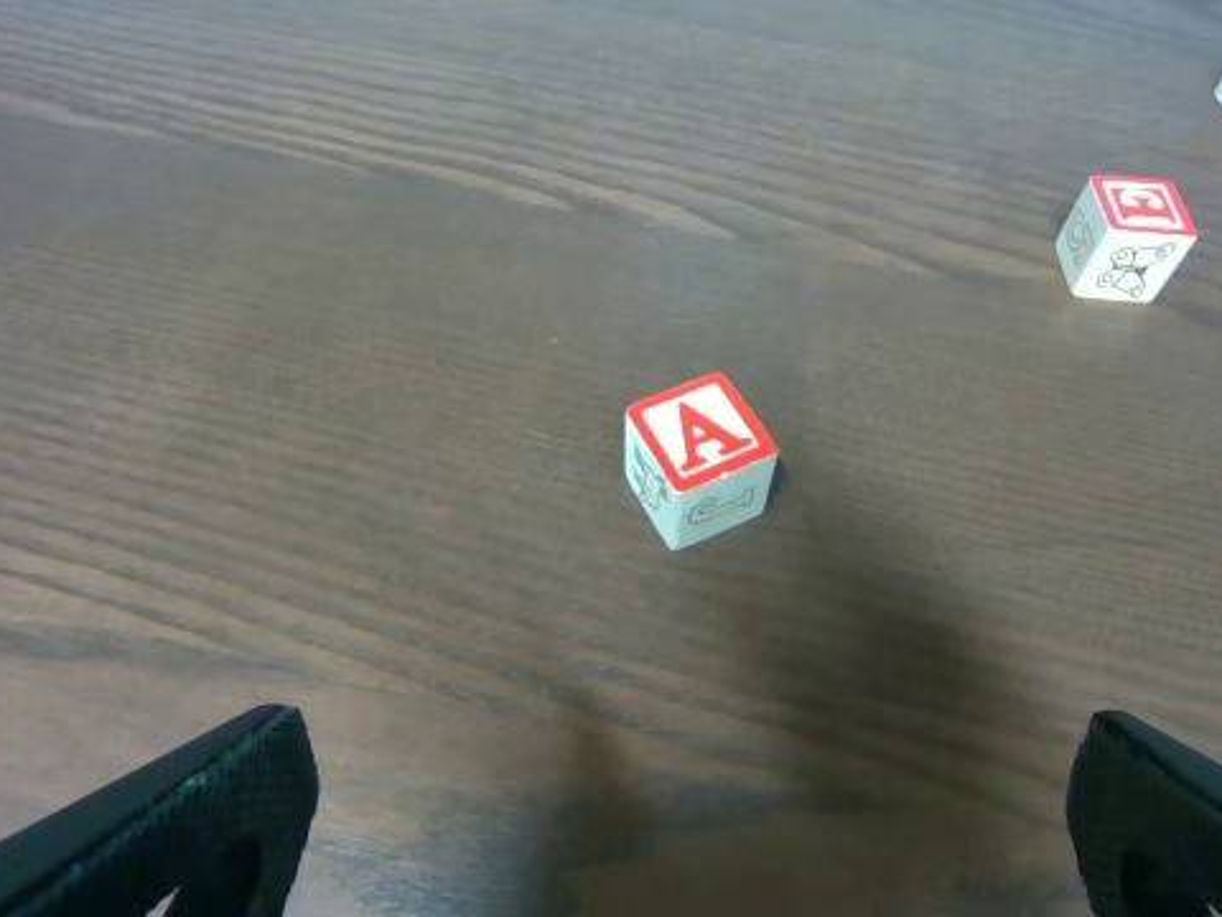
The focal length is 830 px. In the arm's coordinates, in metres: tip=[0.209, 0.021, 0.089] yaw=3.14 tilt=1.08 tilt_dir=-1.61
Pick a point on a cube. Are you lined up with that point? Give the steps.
Cube: at (698, 447)
Going straight down, the gripper lands at: (646, 889)
Offset right in the image ≈ 0.009 m
Offset up in the image ≈ 0.095 m
Image right, in the arm's axes = (cos(yaw), sin(yaw)) = (cos(3.14), sin(3.14)) = (-1.000, 0.002)
Image up, in the arm's axes = (-sin(yaw), cos(yaw)) = (-0.002, -1.000)
Move = offset right × image right + offset up × image up = 0.009 × (-1.000, 0.002) + 0.095 × (-0.002, -1.000) = (-0.009, -0.095) m
Goal = tip + move = (0.209, 0.021) + (-0.009, -0.095) = (0.200, -0.074) m
Distance to move = √((-0.009)² + (-0.095)²) = 0.095 m
Lined up (within 0.02 m)? 0.095 ≥ 0.02, so no
